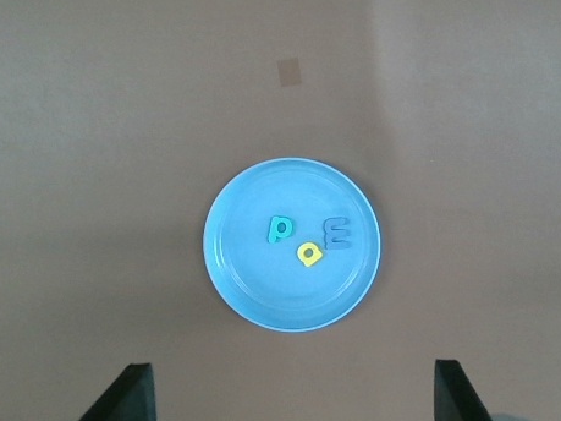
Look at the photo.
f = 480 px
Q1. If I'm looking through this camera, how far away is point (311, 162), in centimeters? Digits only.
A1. 52.0

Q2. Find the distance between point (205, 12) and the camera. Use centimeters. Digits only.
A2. 53.3

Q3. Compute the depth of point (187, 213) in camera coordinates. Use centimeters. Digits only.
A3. 56.6

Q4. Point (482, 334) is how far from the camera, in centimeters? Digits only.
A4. 54.5

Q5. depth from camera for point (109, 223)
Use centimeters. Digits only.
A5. 57.8

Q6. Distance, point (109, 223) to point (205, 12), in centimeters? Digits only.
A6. 26.8

